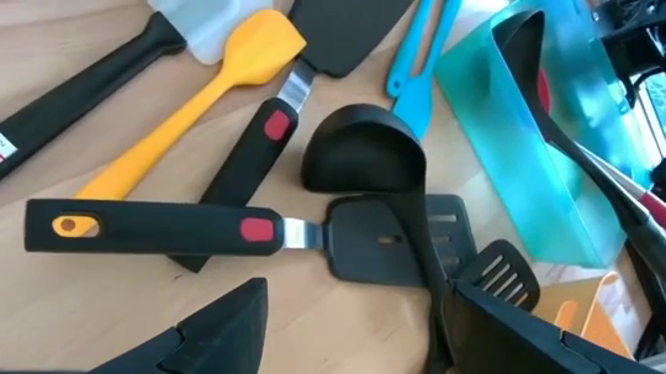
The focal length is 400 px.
In the camera view, does sliding the black ladle toward the black turner mean moving it left or right?

left

If a cloth were dragged sideways across the view toward the left, which would be the final one it met, the black turner or the black ladle?

the black turner

